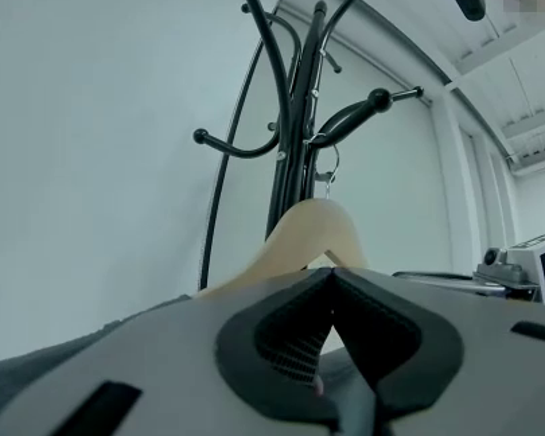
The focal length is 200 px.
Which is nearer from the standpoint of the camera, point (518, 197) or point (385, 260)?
point (385, 260)

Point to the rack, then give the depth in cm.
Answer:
(298, 123), 23.0 cm

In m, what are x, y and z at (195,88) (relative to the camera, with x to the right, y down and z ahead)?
(-0.278, -0.409, 0.595)

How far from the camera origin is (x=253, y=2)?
14.7 centimetres

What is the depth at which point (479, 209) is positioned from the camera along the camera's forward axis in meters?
1.523

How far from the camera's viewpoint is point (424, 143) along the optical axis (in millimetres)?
1236

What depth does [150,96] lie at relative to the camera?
54.9 centimetres

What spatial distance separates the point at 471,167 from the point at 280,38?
245.6cm

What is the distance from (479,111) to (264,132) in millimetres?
2641

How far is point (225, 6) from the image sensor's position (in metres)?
0.621

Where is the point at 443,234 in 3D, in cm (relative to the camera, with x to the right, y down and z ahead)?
(122.5, 19.0, 117.6)

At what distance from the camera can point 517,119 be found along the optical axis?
52.40 inches

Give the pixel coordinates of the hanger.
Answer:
(310, 230)

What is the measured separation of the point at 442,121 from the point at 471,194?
739 millimetres

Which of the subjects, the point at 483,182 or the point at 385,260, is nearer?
the point at 385,260

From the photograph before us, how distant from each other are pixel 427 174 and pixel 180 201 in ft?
5.033

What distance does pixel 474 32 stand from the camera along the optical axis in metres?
0.694

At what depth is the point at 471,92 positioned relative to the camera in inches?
45.86

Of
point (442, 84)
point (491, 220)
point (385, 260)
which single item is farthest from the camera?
point (491, 220)
